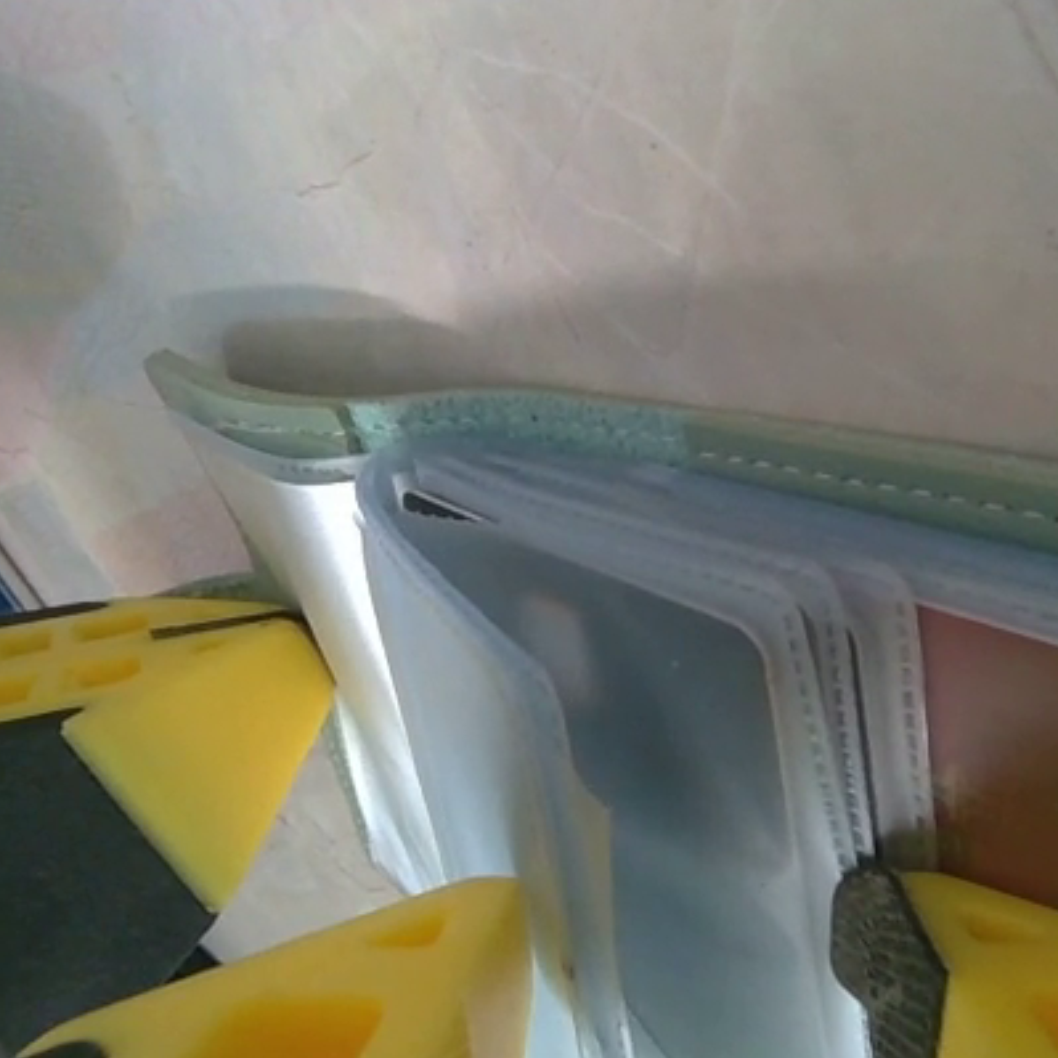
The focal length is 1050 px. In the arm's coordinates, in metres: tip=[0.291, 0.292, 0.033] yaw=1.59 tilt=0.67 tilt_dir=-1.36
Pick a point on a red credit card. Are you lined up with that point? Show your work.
Red credit card: at (1040, 749)
Going straight down, the gripper lands at: (738, 885)
Error right in the image: about 0.021 m
Error up in the image: about 0.026 m
Image right, in the arm's axes = (cos(yaw), sin(yaw)) = (cos(1.59), sin(1.59)) = (-0.019, 1.000)
Image up, in the arm's axes = (-sin(yaw), cos(yaw)) = (-1.000, -0.019)
Move = error right * image right + error up * image up = 0.021 * (-0.019, 1.000) + 0.026 * (-1.000, -0.019) = (-0.026, 0.021) m
Goal = tip + move = (0.291, 0.292) + (-0.026, 0.021) = (0.265, 0.313) m
Distance to move = sqrt((-0.026)^2 + 0.021^2) = 0.033 m
Lined up (within 0.02 m)? 0.033 >= 0.02, so no
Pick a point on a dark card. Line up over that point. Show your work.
Dark card: at (669, 693)
Going straight down, the gripper lands at: (738, 885)
Error right in the image: about -0.008 m
Error up in the image: about 0.019 m
Image right, in the arm's axes = (cos(yaw), sin(yaw)) = (cos(1.59), sin(1.59)) = (-0.019, 1.000)
Image up, in the arm's axes = (-sin(yaw), cos(yaw)) = (-1.000, -0.019)
Move = error right * image right + error up * image up = -0.008 * (-0.019, 1.000) + 0.019 * (-1.000, -0.019) = (-0.019, -0.008) m
Goal = tip + move = (0.291, 0.292) + (-0.019, -0.008) = (0.272, 0.284) m
Distance to move = sqrt((-0.019)^2 + (-0.008)^2) = 0.021 m
Lined up already (within 0.02 m)? 0.021 >= 0.02, so no
